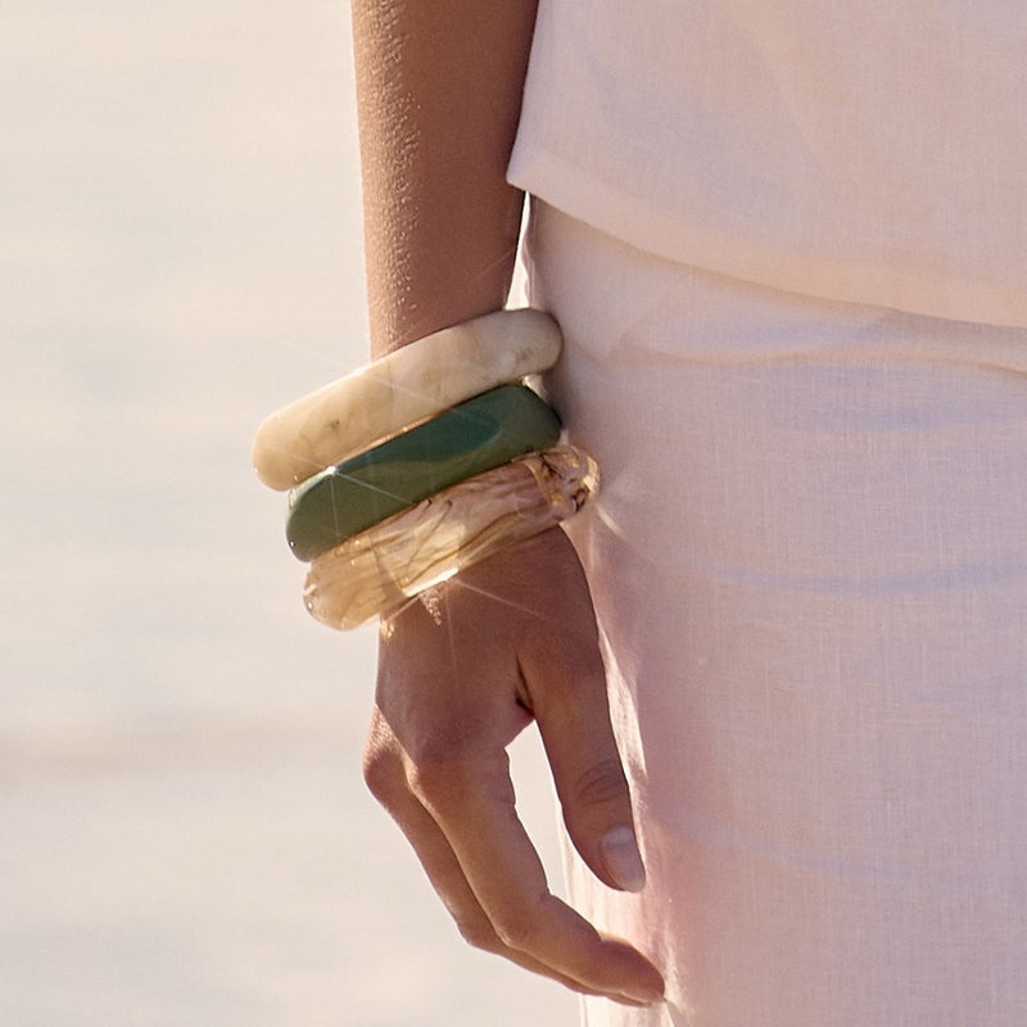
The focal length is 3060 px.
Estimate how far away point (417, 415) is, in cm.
82.2
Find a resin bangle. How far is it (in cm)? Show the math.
Position in the image: (402, 392)
Endpoints: (253, 461), (553, 322)
Size in pixels = √((553 − 253)² + (461 − 322)²) = 331 px
True size ≈ 8.9 cm
Distance = focal length × true size ÷ size in pixels = 3060 × 8.9 ÷ 331 = 82.3 cm
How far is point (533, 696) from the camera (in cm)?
82.3
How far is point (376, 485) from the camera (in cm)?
82.4
